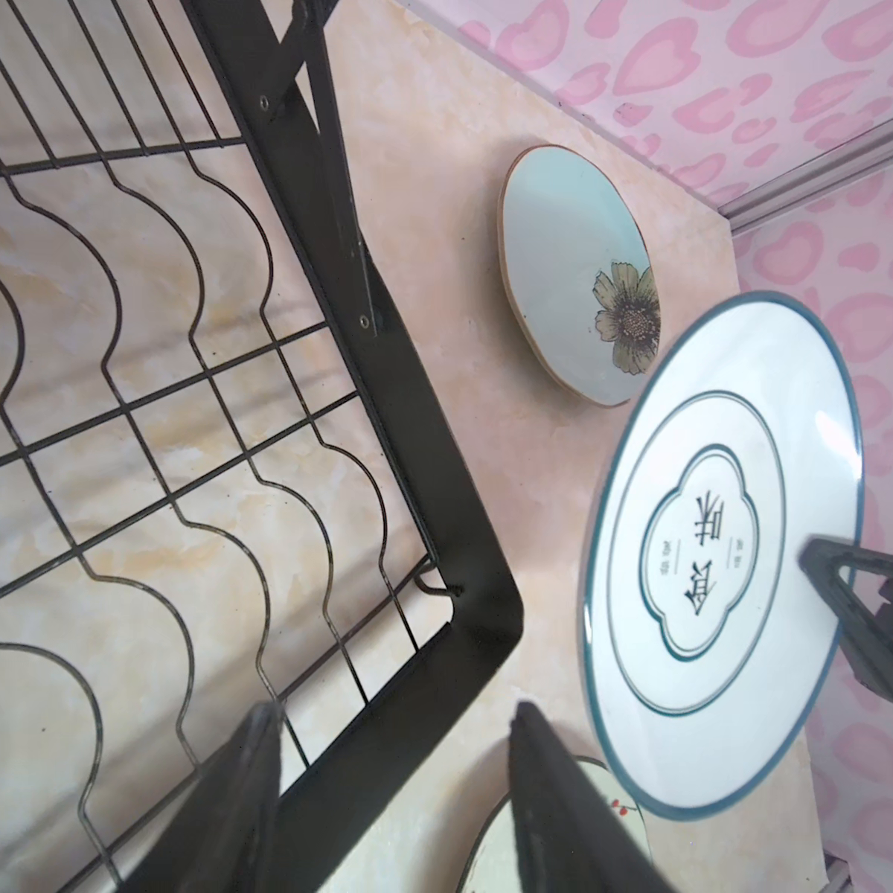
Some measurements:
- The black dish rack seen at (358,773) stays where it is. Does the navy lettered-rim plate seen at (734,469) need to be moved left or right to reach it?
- left
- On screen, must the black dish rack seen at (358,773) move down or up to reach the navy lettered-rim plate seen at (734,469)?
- up
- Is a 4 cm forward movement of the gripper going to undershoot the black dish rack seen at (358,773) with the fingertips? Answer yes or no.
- yes
